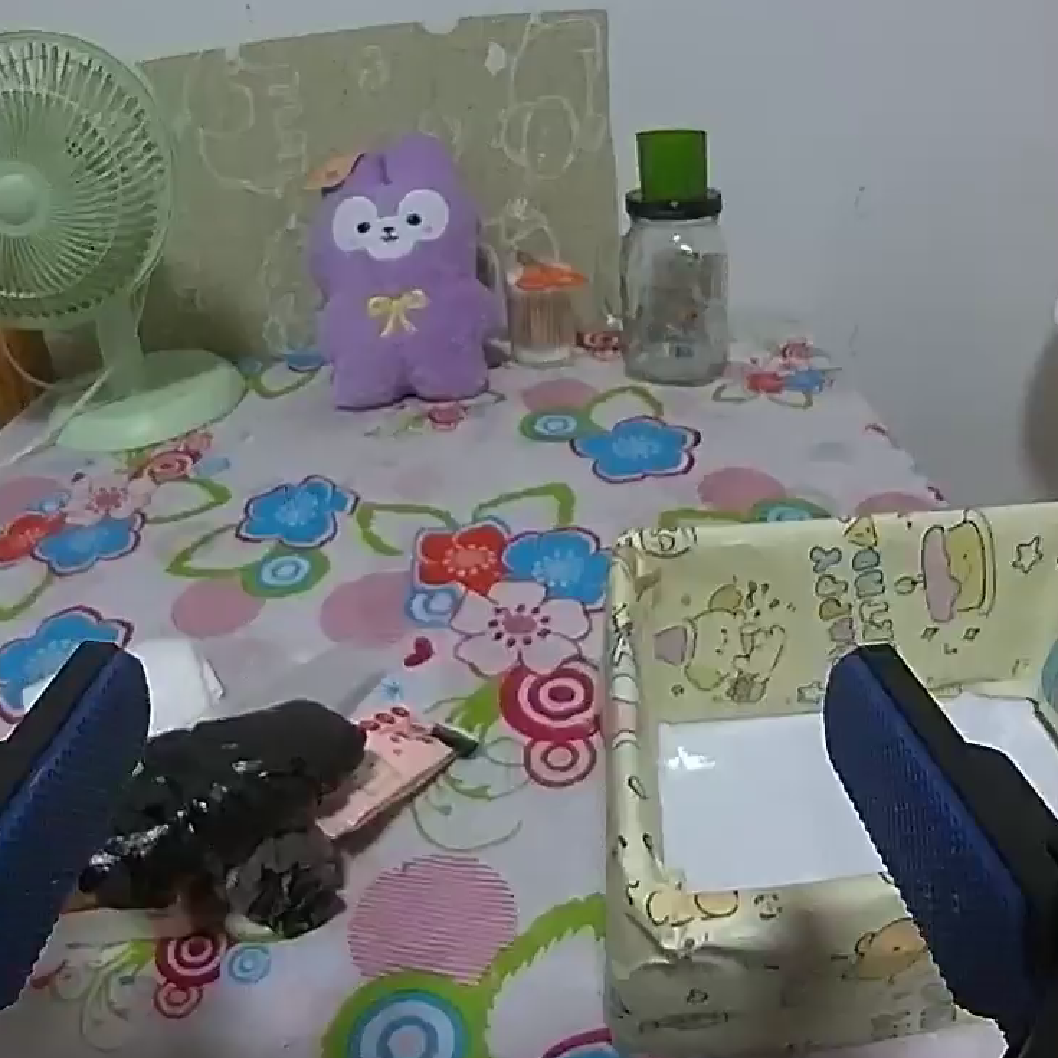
When the green desk fan located at [30, 172] is moved to the green lid located at [671, 159], does it go right or left in the photo?
=> right
If the gripper picked up the yellow paper-covered box located at [1047, 606], would it bring it closer to the camera or farther from the camera to place it at the green desk fan located at [30, 172]?
=> farther
Can you tell me if the yellow paper-covered box located at [1047, 606] is right or left of the green desk fan located at [30, 172] in this shot?
=> right
Taking the purple plush toy located at [406, 321] as the fixed target, in which direction, right or left, must the yellow paper-covered box located at [1047, 606] travel within the frame?
=> left
Is the purple plush toy located at [406, 321] narrow enough to go between the gripper's fingers at their full opening of 9 inches? (yes/no)
=> yes
with the purple plush toy located at [406, 321] as reference, is the yellow paper-covered box located at [1047, 606] up or down in the image
=> down
The direction from the yellow paper-covered box located at [1047, 606] to the green lid located at [671, 159] in the image: down or up?
=> up
